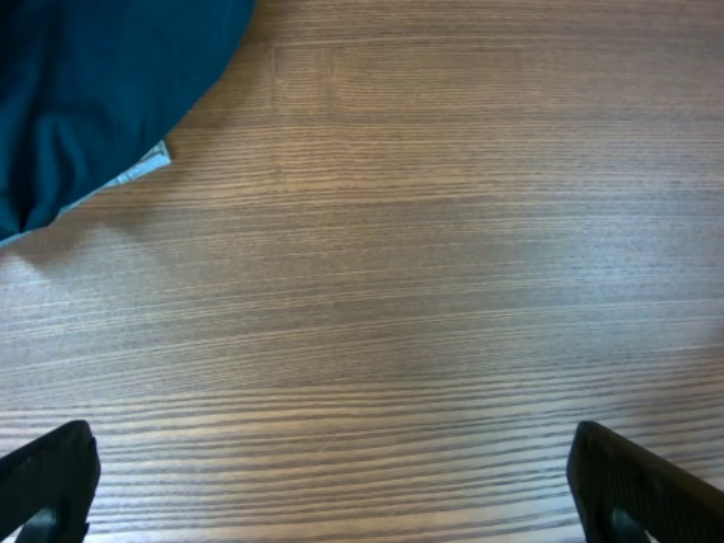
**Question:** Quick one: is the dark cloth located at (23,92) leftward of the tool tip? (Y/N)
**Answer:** Y.

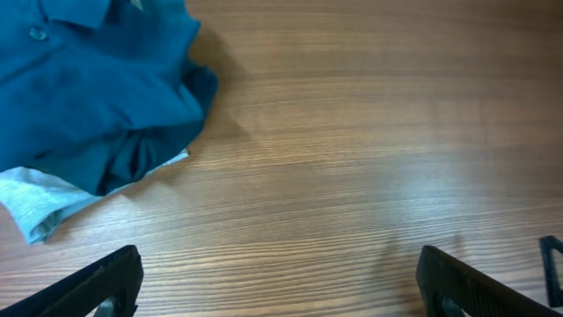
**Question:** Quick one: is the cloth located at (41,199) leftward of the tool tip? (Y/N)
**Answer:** Y.

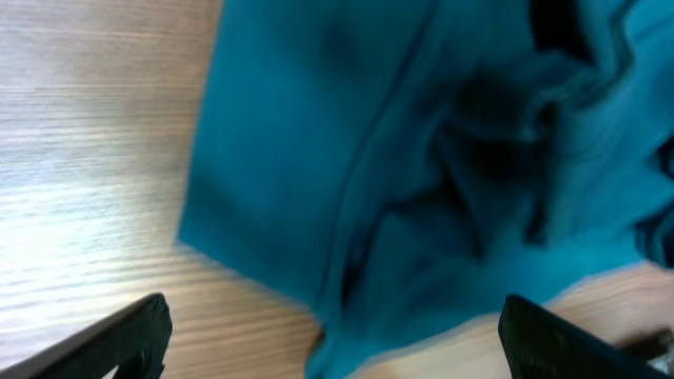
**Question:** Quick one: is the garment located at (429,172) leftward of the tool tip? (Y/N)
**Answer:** N.

